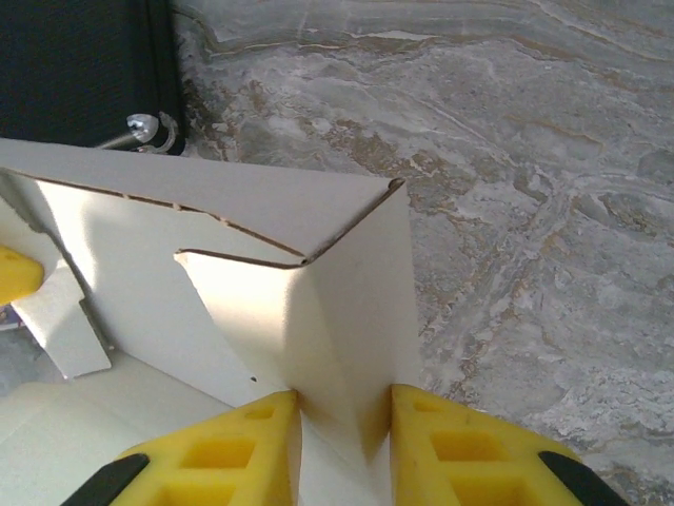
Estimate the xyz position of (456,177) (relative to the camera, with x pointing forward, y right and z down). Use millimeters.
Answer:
(301, 87, -56)

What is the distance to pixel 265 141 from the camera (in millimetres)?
346

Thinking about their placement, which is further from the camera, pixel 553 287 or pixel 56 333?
pixel 553 287

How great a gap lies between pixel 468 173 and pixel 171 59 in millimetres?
272

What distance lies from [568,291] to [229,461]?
0.263 metres

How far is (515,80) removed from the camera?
11.81 inches

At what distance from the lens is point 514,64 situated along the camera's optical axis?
11.89 inches

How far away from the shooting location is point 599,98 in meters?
0.283

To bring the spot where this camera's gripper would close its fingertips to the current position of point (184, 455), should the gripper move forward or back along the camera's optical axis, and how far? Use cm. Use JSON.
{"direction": "back", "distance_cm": 2.7}

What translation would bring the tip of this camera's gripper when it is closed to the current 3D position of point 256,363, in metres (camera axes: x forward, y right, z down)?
(0.000, -0.020, -0.010)

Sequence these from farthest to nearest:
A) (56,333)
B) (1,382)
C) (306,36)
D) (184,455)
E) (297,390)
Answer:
(1,382)
(306,36)
(56,333)
(297,390)
(184,455)

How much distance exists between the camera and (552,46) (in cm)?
29.7

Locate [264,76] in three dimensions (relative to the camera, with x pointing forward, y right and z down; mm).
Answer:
(356, -64, -154)

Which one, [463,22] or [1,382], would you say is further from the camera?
[1,382]

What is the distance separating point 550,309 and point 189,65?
36.6cm

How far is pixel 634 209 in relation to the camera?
26.8 cm

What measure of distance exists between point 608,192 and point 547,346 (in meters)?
0.111

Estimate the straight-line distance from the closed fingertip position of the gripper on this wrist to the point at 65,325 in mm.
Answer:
183

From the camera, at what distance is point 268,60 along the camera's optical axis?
357 millimetres

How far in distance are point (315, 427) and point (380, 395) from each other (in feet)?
0.056

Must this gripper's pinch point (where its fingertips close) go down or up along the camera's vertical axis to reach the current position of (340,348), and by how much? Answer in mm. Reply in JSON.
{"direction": "up", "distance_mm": 18}

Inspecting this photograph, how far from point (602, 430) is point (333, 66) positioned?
32.7 centimetres

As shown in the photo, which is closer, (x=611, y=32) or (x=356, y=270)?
(x=356, y=270)

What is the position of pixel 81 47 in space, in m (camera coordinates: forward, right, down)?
(0.326, -0.206, -0.165)

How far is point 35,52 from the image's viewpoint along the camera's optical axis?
13.36 inches

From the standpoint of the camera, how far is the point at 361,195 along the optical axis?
8.2 centimetres

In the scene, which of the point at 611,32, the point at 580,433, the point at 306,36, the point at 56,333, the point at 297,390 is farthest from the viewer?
the point at 306,36
